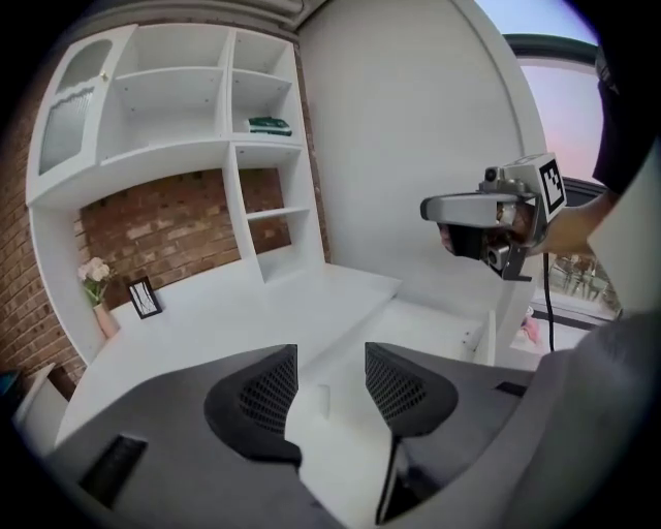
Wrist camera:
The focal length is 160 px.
Question: Point (x=410, y=225) or point (x=234, y=297), farther from camera?
Answer: point (x=410, y=225)

Question: Looking at this photo, what's the depth of point (x=341, y=132), in cm?
Answer: 74.5

Question: How far is point (x=431, y=286) from me, looking through this camera, in cm?
Answer: 71.2

Question: Work out how far point (x=240, y=346) is from the camera's viewpoint. (in cm)
Answer: 29.7

Question: Between point (x=346, y=222) and point (x=476, y=298), which is further from where the shot was taken?
Answer: point (x=346, y=222)

